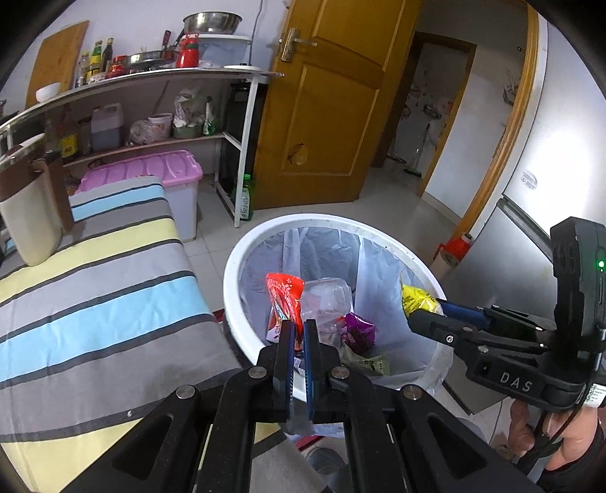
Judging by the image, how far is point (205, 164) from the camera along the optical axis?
118.1 cm

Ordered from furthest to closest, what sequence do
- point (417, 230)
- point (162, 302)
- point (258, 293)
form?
point (417, 230), point (258, 293), point (162, 302)

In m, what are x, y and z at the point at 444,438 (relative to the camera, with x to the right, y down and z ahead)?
(0.044, 0.053, 0.046)

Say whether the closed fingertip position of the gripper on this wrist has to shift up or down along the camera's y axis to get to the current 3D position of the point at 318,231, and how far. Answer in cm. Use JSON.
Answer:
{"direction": "up", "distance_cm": 8.0}

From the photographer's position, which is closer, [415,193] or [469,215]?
[469,215]

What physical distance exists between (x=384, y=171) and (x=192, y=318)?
2.97 meters

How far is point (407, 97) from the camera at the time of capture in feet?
7.08

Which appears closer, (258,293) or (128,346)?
(128,346)

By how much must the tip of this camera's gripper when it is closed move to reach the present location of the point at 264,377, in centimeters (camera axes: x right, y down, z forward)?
(-1.3, 0.5, -5.5)

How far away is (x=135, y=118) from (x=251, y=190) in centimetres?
74.9

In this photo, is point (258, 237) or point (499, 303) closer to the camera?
point (258, 237)

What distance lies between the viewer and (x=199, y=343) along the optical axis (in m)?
0.15

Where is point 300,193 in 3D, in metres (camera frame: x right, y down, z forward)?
(0.001, -0.418, 1.314)

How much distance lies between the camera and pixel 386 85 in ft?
3.31

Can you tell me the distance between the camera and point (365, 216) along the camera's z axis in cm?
151.2

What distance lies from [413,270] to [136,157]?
1149 mm

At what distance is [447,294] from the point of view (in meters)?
0.65

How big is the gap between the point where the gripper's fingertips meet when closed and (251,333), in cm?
4.8

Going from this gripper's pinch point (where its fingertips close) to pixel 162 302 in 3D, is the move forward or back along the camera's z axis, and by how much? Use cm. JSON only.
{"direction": "forward", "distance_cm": 3.4}

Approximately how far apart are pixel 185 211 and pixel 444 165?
235.2 cm

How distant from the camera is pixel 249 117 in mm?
747

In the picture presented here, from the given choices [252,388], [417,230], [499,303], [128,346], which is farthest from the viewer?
[417,230]

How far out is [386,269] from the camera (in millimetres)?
309

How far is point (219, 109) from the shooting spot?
966 mm

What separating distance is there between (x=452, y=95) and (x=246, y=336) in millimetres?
3626

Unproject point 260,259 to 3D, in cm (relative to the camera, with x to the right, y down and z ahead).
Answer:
(-4.5, -0.6, 26.3)

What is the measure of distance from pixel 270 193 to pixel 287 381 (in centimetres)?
121.8
